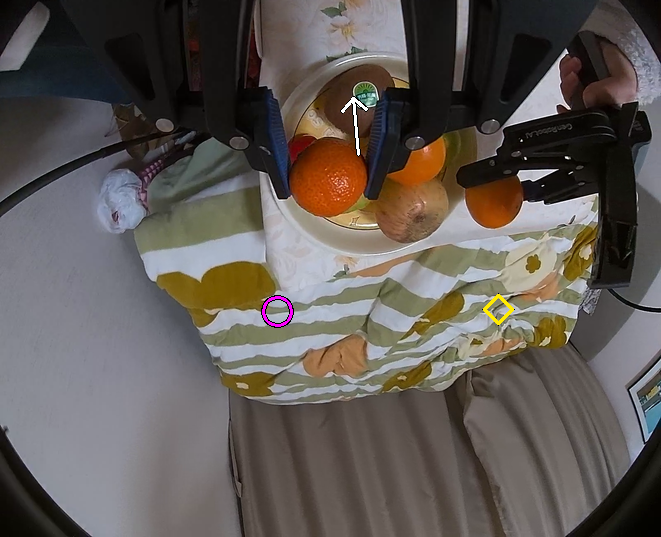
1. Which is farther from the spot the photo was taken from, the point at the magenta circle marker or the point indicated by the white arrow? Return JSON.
{"estimate": "point at the magenta circle marker"}
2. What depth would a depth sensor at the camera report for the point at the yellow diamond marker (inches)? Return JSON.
{"estimate_in": 31.4}
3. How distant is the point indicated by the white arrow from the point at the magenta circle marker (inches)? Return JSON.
{"estimate_in": 20.3}
